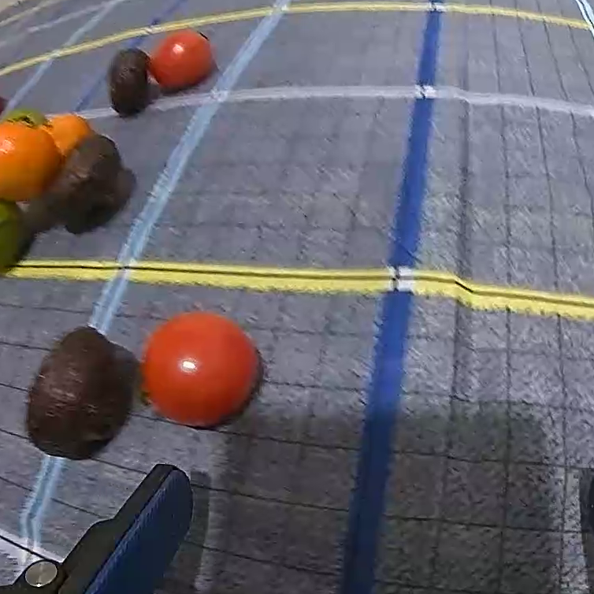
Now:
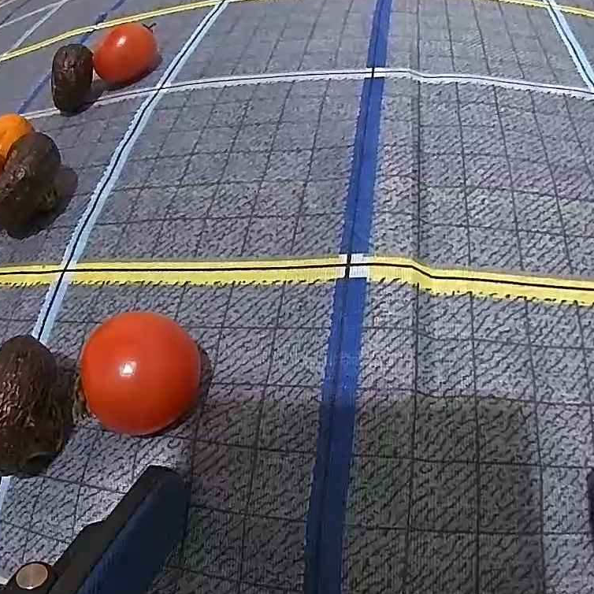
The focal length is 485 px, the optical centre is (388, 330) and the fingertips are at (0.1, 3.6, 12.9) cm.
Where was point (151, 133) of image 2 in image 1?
[208, 140]
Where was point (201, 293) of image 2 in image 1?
[256, 297]
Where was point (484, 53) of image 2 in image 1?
[529, 75]
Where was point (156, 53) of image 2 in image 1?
[211, 61]
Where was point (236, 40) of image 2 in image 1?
[290, 52]
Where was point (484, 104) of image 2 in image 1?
[528, 126]
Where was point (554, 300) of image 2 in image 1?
[585, 317]
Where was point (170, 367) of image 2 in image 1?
[229, 365]
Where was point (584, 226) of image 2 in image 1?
out of view
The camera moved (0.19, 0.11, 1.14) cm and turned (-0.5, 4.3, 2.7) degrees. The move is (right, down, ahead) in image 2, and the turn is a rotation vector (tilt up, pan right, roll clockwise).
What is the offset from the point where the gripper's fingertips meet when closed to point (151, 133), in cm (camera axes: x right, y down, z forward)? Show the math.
Same point in image 1: (208, 140)
Lens distortion: too large to triangulate
Depth: about 17.7 cm
Right of the camera: about -10.1 cm
Down from the camera: about -8.4 cm
From the fingertips = (right, down, depth) - fingertips = (-10.1, -8.4, 17.7) - (0.1, 3.6, 12.9) = (-10.2, -12.0, 4.8) cm
Is that point where the fingertips would close? no
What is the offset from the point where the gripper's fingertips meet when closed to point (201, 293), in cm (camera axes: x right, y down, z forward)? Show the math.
Same point in image 1: (256, 297)
Lens distortion: too large to triangulate
Depth: about 13.9 cm
Right of the camera: about -5.7 cm
Down from the camera: about -1.1 cm
From the fingertips = (right, down, depth) - fingertips = (-5.7, -1.1, 13.9) - (0.1, 3.6, 12.9) = (-5.8, -4.7, 1.0) cm
Is that point where the fingertips would close? no
